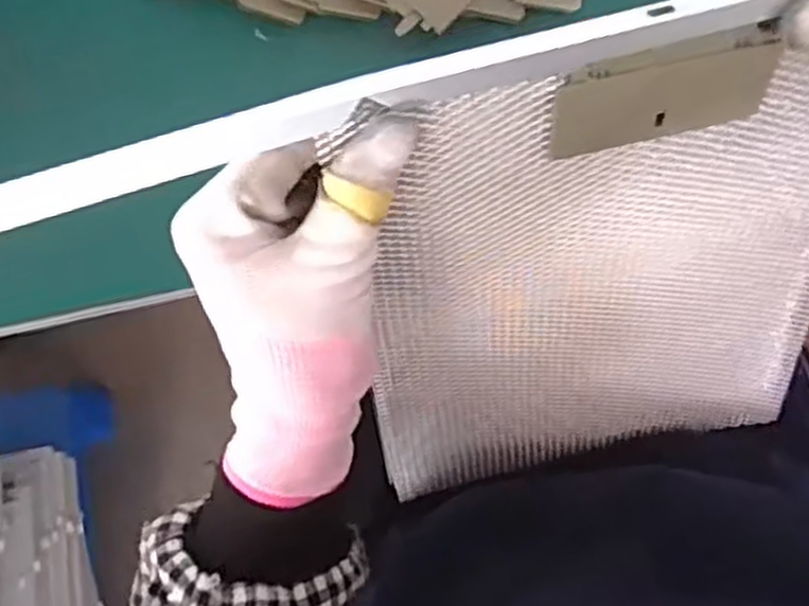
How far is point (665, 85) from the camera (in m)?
0.298
